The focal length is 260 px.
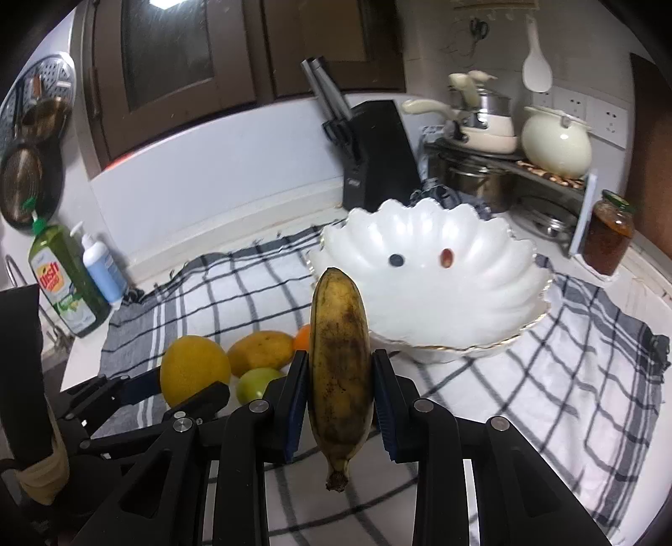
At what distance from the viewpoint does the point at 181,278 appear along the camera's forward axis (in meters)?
0.397

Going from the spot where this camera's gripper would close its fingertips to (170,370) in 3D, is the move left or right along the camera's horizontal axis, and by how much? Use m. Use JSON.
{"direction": "left", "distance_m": 0.114}

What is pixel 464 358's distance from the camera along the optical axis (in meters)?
0.241

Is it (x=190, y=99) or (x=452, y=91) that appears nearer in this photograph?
(x=190, y=99)

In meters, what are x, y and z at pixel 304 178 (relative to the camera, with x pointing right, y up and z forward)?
(-0.075, 0.235, 0.513)

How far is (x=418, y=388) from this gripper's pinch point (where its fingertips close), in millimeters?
133

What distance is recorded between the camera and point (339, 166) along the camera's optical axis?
531 millimetres

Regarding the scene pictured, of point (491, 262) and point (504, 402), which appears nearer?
point (504, 402)

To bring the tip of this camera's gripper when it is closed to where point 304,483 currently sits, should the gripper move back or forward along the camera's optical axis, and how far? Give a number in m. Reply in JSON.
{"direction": "forward", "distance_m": 0.038}

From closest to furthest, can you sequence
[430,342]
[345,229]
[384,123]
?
1. [430,342]
2. [345,229]
3. [384,123]

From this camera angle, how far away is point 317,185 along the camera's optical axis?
532mm

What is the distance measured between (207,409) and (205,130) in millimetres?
462

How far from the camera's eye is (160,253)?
43.2cm

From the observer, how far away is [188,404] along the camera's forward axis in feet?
0.390

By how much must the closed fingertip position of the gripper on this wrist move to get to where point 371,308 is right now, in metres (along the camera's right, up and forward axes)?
(0.036, 0.013, 0.175)

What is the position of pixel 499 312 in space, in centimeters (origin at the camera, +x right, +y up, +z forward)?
(18.9, -2.8, 26.4)

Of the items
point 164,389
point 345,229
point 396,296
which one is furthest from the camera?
point 345,229

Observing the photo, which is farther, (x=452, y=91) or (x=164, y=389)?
(x=452, y=91)

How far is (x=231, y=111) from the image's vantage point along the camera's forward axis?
38.5 cm

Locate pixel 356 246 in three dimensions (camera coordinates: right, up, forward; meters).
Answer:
(0.024, 0.060, 0.361)

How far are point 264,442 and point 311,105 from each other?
54.5 centimetres

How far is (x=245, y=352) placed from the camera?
237 millimetres

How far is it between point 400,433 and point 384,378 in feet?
0.091

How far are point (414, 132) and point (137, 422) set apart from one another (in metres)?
0.714

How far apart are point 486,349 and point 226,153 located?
19.87 inches

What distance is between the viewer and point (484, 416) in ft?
0.618

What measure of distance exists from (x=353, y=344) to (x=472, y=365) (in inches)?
7.40
